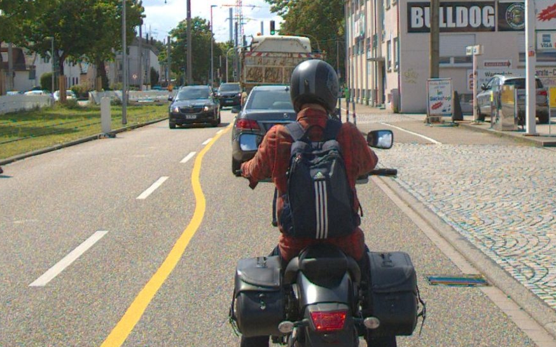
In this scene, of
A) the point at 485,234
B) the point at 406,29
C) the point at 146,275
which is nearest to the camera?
the point at 146,275

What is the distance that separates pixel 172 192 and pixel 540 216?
17.9 ft

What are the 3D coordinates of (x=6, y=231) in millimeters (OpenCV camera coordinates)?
(-2927, 590, 11267)

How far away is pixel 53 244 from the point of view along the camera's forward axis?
10239 millimetres

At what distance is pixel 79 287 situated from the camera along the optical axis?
799cm

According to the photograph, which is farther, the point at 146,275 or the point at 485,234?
the point at 485,234

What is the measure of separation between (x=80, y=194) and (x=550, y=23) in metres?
14.8

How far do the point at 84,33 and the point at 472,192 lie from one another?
204ft

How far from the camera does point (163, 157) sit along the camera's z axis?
21.6 meters

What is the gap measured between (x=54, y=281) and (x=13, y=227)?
3.42 metres

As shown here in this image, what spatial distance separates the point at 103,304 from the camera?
739cm

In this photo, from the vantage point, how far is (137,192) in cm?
1464

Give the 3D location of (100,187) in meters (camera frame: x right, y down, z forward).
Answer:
(-2.68, 0.19, 15.68)

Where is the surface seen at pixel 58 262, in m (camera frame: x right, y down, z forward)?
(-1.93, 0.73, 9.18)

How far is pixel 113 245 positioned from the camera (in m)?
10.1

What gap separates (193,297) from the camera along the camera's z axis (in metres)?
7.53

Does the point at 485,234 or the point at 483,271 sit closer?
the point at 483,271

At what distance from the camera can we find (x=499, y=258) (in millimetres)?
9059

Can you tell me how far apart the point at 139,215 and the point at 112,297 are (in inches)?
183

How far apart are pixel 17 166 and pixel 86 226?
9463mm

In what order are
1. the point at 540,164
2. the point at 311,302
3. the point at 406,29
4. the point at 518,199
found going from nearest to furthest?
the point at 311,302 < the point at 518,199 < the point at 540,164 < the point at 406,29

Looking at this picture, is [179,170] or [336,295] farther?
[179,170]

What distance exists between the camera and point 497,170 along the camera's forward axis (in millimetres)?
17309
